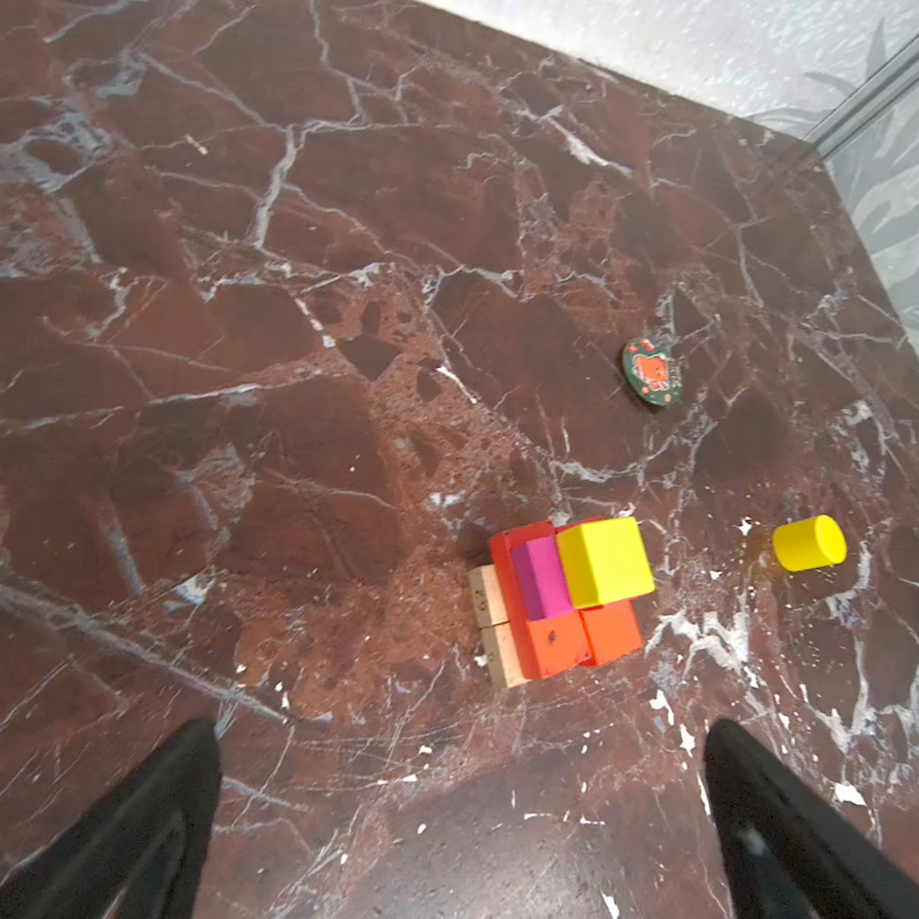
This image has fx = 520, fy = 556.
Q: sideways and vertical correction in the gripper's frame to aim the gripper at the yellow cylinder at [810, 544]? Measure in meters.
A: right by 0.226 m / down by 0.109 m
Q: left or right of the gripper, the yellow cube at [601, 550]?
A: right
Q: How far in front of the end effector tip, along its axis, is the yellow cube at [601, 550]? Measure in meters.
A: roughly 0.106 m
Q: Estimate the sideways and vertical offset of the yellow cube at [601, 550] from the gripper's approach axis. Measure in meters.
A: right by 0.055 m / down by 0.035 m
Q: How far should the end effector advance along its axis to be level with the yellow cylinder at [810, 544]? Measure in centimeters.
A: roughly 21.2 cm
